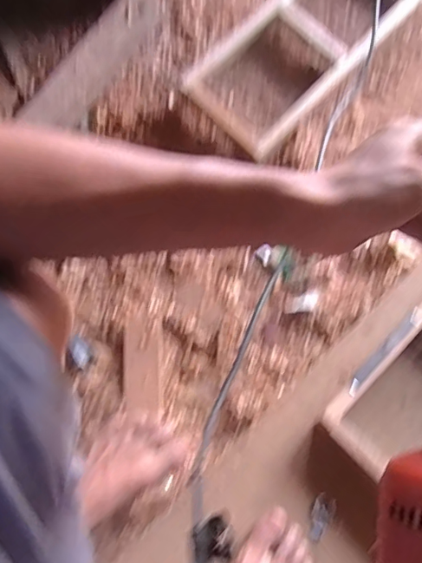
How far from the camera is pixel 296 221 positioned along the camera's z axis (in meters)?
0.278

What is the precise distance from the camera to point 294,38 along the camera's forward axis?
788 millimetres

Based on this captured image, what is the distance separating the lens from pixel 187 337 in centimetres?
68.7

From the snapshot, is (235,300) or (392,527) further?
(235,300)

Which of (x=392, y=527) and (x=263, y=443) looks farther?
(x=263, y=443)

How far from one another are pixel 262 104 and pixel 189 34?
161 mm

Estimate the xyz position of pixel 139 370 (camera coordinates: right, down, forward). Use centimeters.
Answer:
(-9.2, 11.6, 66.8)

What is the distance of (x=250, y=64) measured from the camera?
793 mm

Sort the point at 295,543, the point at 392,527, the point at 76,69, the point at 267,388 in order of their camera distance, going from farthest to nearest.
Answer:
the point at 76,69 → the point at 267,388 → the point at 295,543 → the point at 392,527

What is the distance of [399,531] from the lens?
0.270 meters

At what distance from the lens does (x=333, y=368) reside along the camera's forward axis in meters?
0.628

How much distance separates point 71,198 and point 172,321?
1.461ft

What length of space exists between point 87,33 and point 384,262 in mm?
555

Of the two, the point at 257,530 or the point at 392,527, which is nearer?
the point at 392,527

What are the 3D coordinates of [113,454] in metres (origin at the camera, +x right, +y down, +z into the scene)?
(-0.115, 0.207, 0.618)

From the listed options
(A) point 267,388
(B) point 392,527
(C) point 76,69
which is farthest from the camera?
(C) point 76,69

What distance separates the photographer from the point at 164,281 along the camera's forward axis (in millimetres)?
722

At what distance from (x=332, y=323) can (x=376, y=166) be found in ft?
1.359

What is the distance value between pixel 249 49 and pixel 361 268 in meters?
0.393

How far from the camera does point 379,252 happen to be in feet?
2.290

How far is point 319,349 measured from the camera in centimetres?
66.4

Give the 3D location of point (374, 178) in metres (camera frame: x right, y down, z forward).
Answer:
(0.093, -0.058, 0.276)

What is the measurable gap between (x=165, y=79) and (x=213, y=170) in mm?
581
